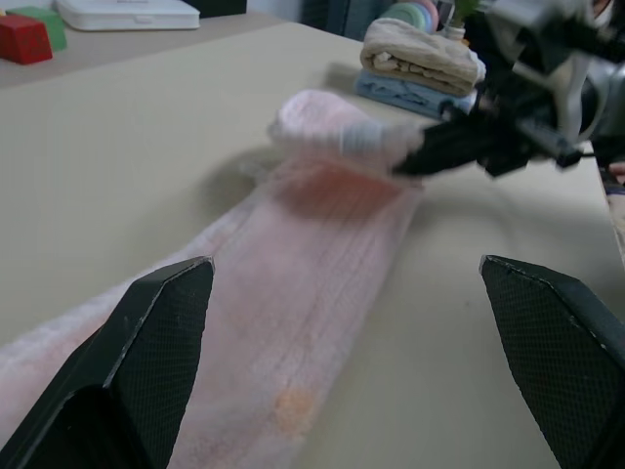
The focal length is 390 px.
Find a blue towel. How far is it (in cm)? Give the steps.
Position in the image: (406, 95)
Edges: (411, 110), (416, 84)
Apparent span = sqrt((416 - 411)^2 + (110 - 84)^2) = 26 px
Actual span: about 3.5 cm
Distance from the camera = focal length * actual span / apparent span = 390 * 3.5 / 26 = 52.5 cm
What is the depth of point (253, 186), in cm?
30.7
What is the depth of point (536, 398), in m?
0.075
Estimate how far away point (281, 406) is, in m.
0.175
